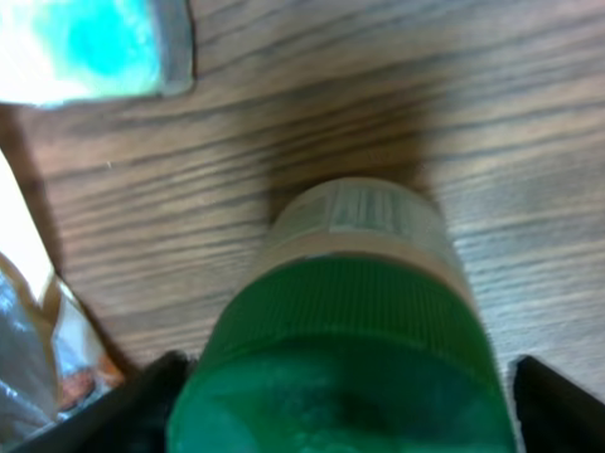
Operator: Give the two-axis move, ignoring depth, that centers the gripper on the green-lidded jar @ column 347, row 369.
1: 0.002 metres to the left / 0.026 metres up
2: 0.002 metres to the left / 0.026 metres down
Robot: 1
Operator: What's the z-distance of the green-lidded jar @ column 347, row 369 from the camera?
1: 0.061 metres
2: 0.117 metres
Robot: 1
